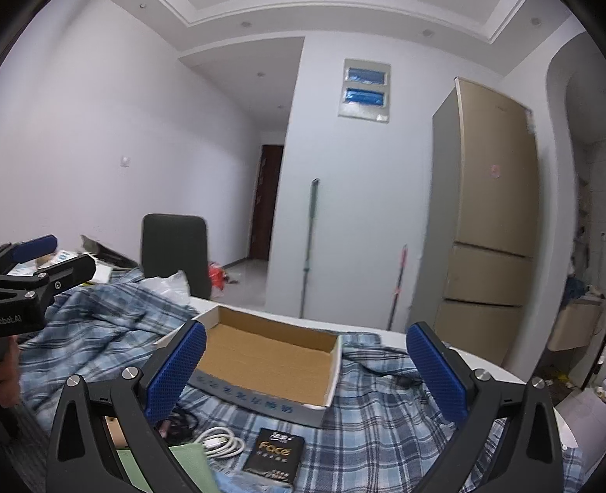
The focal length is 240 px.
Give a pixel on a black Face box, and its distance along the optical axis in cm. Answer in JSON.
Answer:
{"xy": [274, 451], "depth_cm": 16.3}

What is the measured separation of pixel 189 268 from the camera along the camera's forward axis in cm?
112.5

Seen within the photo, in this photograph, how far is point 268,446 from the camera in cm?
16.9

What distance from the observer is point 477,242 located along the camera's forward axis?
0.85 meters

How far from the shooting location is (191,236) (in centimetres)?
109.4

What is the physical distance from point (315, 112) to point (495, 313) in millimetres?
1579

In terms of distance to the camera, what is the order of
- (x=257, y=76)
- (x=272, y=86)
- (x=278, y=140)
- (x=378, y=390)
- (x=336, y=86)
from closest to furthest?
1. (x=378, y=390)
2. (x=336, y=86)
3. (x=257, y=76)
4. (x=272, y=86)
5. (x=278, y=140)

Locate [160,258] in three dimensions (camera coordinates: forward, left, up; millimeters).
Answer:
(1036, 707, -55)

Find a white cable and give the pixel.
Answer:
(221, 442)

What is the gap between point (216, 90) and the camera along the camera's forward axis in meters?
2.38

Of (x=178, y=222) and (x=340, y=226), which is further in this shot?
(x=340, y=226)

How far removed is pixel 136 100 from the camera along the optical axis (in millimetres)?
1330

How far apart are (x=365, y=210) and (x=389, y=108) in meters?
0.72

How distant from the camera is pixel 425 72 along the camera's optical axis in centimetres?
122.0

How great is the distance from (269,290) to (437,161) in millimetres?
1336

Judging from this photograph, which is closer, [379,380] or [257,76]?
[379,380]

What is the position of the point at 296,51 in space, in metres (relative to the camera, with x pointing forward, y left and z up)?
(1.595, 0.059, 1.729)

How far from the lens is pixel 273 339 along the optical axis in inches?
16.45

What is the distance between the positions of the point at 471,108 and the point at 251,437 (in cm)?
134.2
